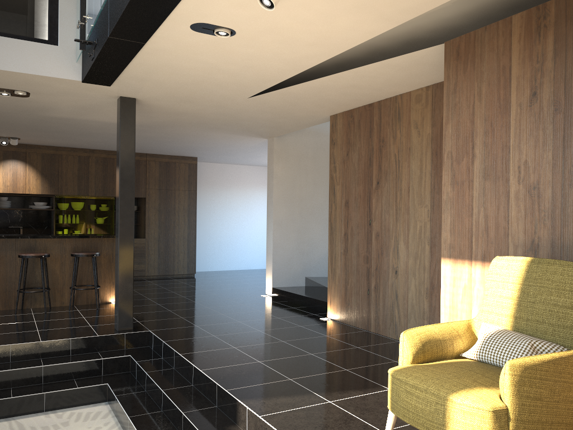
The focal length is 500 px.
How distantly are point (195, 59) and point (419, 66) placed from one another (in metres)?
1.99

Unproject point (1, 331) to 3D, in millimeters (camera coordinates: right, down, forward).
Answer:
(-3220, 1237, 5615)

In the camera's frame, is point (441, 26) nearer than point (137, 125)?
Yes

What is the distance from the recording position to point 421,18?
4180mm

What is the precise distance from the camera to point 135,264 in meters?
10.6

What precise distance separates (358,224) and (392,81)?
181cm

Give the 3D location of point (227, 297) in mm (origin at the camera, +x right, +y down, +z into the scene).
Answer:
(-987, 1256, 8293)

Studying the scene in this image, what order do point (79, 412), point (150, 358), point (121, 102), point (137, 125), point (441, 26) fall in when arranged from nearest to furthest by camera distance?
point (441, 26) → point (79, 412) → point (150, 358) → point (121, 102) → point (137, 125)

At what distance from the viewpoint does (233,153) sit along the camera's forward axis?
1046 centimetres

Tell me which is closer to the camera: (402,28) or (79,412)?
(402,28)

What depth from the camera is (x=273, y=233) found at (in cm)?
842

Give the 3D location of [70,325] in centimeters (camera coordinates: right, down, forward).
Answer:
(-259, 124, 595)

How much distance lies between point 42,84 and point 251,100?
2238 mm

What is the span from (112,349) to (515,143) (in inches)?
179

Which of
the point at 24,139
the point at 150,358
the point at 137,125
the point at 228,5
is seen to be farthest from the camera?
the point at 24,139

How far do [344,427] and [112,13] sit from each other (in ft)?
10.9

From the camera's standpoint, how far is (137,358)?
17.2 ft

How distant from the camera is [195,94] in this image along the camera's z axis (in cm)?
558

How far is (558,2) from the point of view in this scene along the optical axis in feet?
10.00

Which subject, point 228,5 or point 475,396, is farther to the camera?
point 228,5

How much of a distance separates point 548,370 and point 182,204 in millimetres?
9504

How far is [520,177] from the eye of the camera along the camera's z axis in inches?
128

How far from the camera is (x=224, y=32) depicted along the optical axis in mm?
3682
